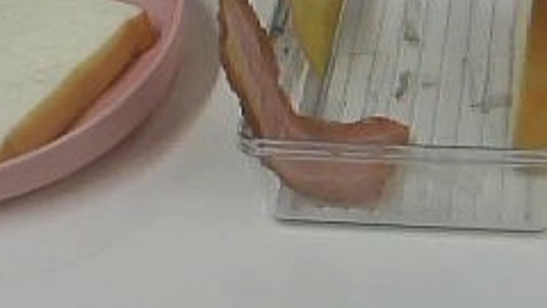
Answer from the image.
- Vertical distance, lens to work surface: 346 mm.
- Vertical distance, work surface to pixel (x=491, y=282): 0 mm.
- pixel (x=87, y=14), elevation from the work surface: 26 mm.
